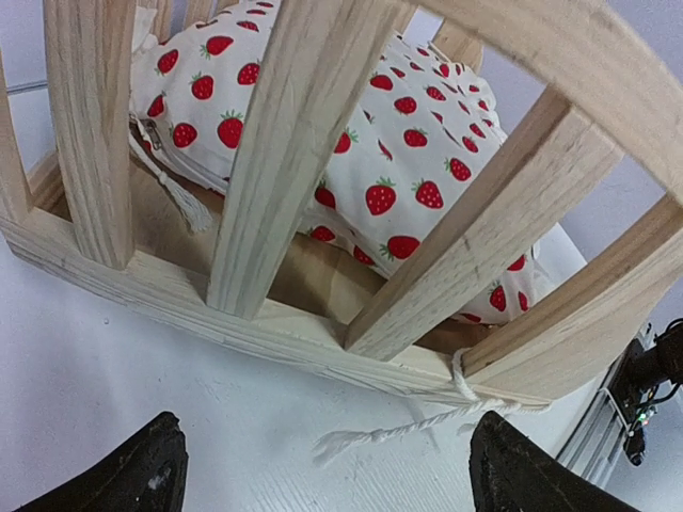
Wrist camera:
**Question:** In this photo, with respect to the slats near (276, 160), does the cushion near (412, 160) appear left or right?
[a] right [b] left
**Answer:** [a] right

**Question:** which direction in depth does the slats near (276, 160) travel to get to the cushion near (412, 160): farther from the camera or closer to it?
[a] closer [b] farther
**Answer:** [b] farther

